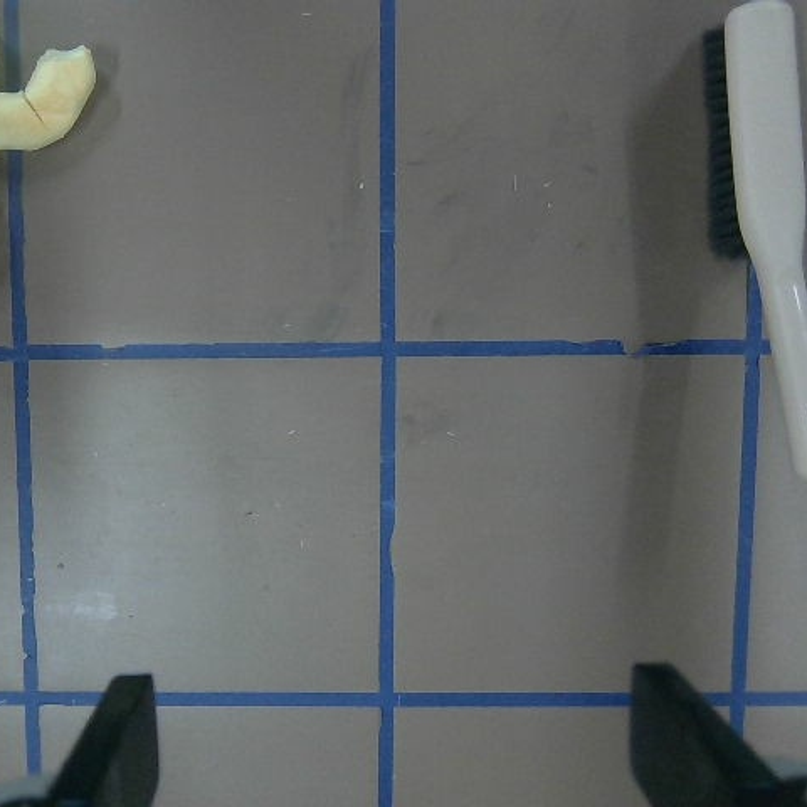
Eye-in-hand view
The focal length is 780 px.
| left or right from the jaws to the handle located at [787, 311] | right |
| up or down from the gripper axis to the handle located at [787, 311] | up |
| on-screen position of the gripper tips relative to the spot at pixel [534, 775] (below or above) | above |
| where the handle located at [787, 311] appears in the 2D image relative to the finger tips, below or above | above |
